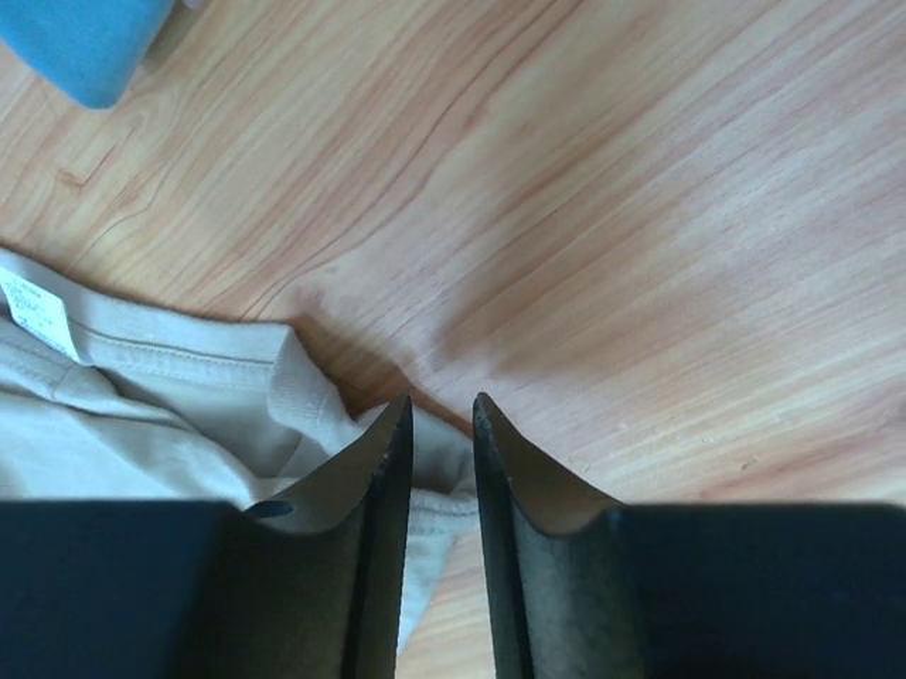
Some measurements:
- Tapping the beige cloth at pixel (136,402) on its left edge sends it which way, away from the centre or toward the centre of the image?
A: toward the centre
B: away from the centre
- A
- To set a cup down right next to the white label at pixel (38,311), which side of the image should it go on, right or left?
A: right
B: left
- B
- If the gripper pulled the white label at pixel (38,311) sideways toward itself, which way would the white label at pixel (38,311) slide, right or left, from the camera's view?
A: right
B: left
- A
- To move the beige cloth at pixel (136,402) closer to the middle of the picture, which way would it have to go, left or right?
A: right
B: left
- A
